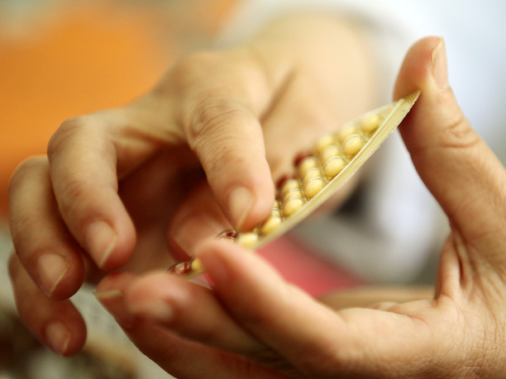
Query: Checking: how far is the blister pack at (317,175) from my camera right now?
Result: 18.1 centimetres
